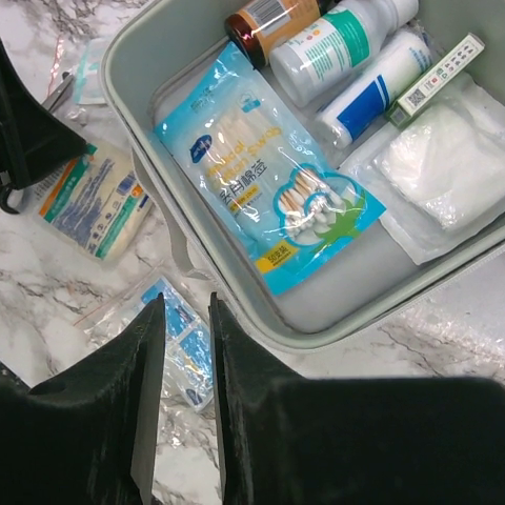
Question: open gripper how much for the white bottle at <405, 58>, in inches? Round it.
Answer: 1 inch

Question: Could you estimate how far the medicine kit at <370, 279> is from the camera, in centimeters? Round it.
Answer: 28 centimeters

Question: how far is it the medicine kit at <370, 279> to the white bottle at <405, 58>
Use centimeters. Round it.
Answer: 15 centimeters

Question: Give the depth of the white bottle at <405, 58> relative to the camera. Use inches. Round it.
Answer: 11 inches

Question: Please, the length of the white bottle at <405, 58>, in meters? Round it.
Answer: 0.09 meters

